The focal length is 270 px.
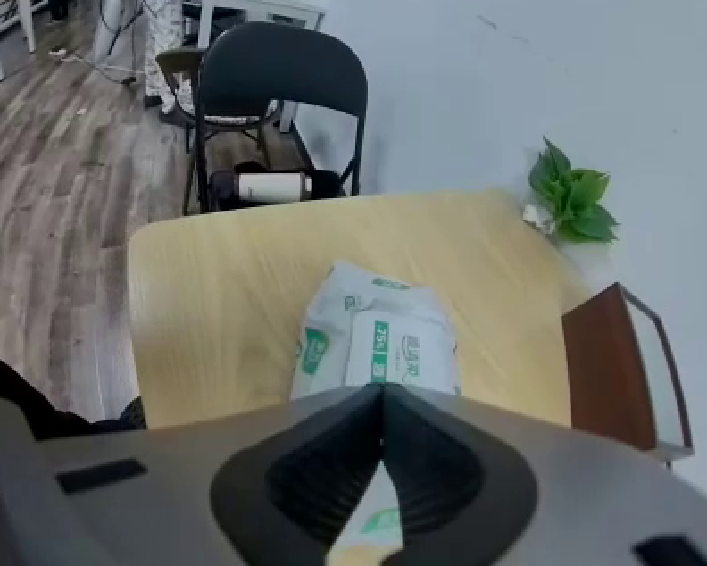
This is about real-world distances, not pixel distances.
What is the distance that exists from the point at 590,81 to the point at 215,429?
0.645 metres

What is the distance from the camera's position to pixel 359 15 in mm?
774

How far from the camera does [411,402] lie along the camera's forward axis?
0.312 ft

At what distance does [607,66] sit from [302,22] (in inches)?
56.39

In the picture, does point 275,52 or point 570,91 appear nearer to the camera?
point 570,91

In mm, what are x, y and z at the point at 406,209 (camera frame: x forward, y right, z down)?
(348, 70, -98)

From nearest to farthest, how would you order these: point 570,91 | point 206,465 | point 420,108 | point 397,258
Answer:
point 206,465
point 397,258
point 570,91
point 420,108

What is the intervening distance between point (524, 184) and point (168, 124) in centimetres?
187.3

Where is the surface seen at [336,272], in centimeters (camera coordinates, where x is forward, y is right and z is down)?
(22.4, -1.4, -0.9)

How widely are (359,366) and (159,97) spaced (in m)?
2.081

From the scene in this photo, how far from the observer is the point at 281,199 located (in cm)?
67.1

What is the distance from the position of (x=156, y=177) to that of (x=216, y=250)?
4.320 ft

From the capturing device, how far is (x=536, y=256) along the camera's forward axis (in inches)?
15.50

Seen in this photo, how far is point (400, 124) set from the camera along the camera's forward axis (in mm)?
747

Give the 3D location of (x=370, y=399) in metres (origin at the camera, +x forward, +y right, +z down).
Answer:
(0.103, 0.006, 0.045)

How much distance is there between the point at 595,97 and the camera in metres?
0.297

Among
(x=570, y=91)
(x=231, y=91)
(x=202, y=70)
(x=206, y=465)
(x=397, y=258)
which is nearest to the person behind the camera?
(x=206, y=465)

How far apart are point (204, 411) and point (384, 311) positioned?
146 millimetres

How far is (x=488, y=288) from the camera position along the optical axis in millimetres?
316

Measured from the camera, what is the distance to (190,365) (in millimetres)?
185

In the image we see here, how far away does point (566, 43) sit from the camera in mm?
295

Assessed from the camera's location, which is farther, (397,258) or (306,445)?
(397,258)

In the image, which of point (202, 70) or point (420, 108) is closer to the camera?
point (202, 70)
